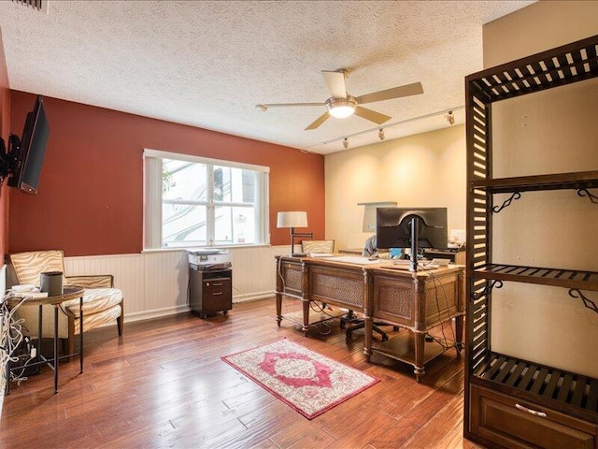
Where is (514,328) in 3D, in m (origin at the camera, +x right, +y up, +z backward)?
(1.36, -0.66, -1.98)

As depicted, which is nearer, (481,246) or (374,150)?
(481,246)

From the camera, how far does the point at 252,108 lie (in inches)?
152

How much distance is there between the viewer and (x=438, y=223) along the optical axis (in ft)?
9.19

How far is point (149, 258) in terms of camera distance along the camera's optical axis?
4211 mm

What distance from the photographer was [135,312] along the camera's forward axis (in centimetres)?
408

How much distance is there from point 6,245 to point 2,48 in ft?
6.20

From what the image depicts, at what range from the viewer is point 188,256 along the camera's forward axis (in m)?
4.48

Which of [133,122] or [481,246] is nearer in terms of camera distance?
[481,246]

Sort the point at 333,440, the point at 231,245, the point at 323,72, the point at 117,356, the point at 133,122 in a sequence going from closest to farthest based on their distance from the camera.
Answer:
1. the point at 333,440
2. the point at 323,72
3. the point at 117,356
4. the point at 133,122
5. the point at 231,245

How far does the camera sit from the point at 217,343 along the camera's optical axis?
11.0 ft

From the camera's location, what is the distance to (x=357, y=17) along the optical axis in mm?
2139

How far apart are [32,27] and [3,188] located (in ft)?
4.90

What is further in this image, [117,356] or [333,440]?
[117,356]

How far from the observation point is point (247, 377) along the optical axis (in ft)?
8.53

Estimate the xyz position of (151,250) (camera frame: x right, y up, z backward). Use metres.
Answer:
(-1.98, -0.35, -4.23)

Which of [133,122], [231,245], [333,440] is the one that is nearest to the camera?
[333,440]

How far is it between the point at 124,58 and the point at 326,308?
3.86 m

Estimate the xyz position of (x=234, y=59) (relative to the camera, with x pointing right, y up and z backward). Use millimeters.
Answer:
(-557, 1416, -2693)

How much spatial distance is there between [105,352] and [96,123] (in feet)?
8.74

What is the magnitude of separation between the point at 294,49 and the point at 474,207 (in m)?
1.82

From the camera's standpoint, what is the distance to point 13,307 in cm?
226

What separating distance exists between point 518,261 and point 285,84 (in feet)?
8.34
